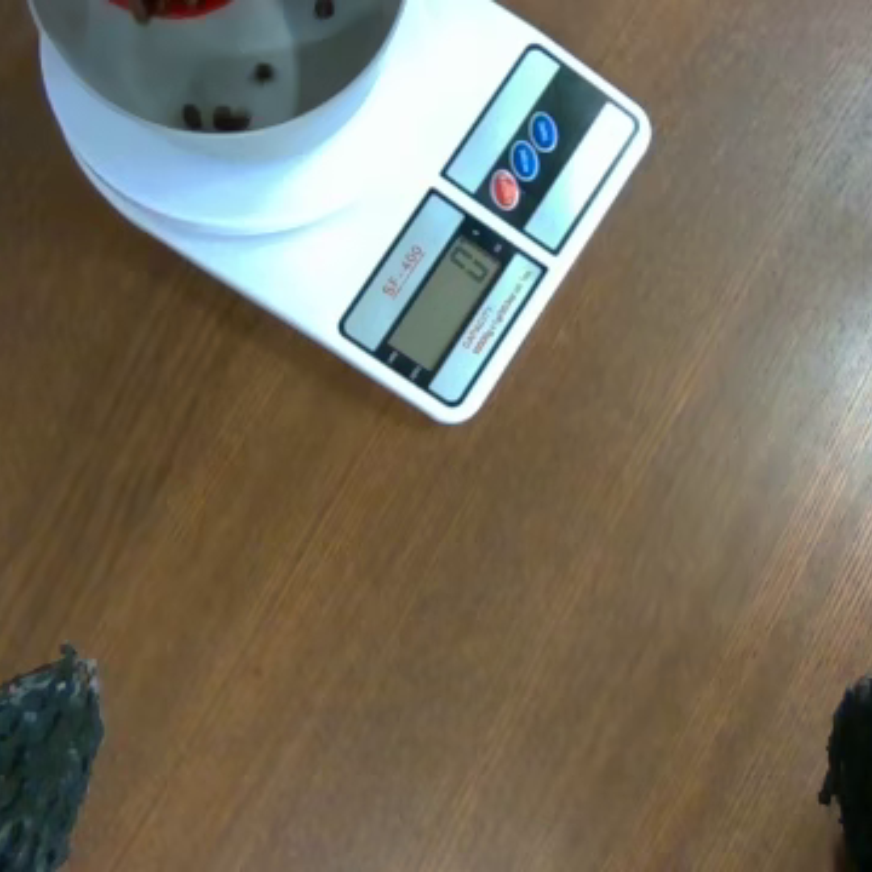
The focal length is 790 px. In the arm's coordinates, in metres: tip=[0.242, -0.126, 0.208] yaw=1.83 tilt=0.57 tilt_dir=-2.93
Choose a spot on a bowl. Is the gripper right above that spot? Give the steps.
Bowl: at (224, 151)
Going straight down, the gripper lands at: (459, 584)
Gap right in the image ~ -0.078 m
Gap up in the image ~ 0.142 m
Image right, in the arm's axes = (cos(yaw), sin(yaw)) = (cos(1.83), sin(1.83)) = (-0.256, 0.967)
Image up, in the arm's axes = (-sin(yaw), cos(yaw)) = (-0.967, -0.256)
Move = gap right * image right + gap up * image up = -0.078 * (-0.256, 0.967) + 0.142 * (-0.967, -0.256) = (-0.117, -0.112) m
Goal = tip + move = (0.242, -0.126) + (-0.117, -0.112) = (0.125, -0.238) m
Length of the move = sqrt((-0.117)**2 + (-0.112)**2) = 0.162 m
Lined up (within 0.02 m)? 0.162 >= 0.02, so no
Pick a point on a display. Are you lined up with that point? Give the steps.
Display: at (459, 272)
Going straight down, the gripper lands at: (459, 584)
Gap right in the image ~ -0.002 m
Gap up in the image ~ 0.122 m
Image right, in the arm's axes = (cos(yaw), sin(yaw)) = (cos(1.83), sin(1.83)) = (-0.256, 0.967)
Image up, in the arm's axes = (-sin(yaw), cos(yaw)) = (-0.967, -0.256)
Move = gap right * image right + gap up * image up = -0.002 * (-0.256, 0.967) + 0.122 * (-0.967, -0.256) = (-0.117, -0.033) m
Goal = tip + move = (0.242, -0.126) + (-0.117, -0.033) = (0.125, -0.159) m
Length of the move = sqrt((-0.117)**2 + (-0.033)**2) = 0.122 m
Lined up (within 0.02 m)? 0.122 >= 0.02, so no
